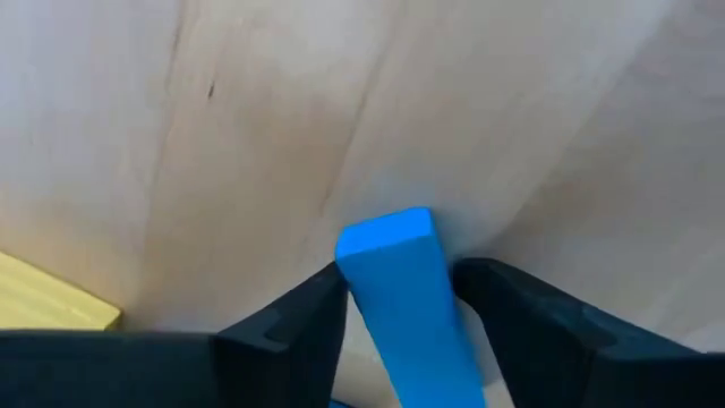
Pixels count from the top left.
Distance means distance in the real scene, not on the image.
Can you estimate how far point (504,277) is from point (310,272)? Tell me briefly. I get 5.4 cm.
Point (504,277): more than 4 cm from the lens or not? Yes
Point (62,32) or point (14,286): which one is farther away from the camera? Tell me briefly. Point (14,286) is more distant.
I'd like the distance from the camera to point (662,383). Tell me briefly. Its depth is about 4.5 cm.
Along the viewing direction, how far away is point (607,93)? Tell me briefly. Estimated at 7.8 cm.
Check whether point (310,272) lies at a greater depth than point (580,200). Yes
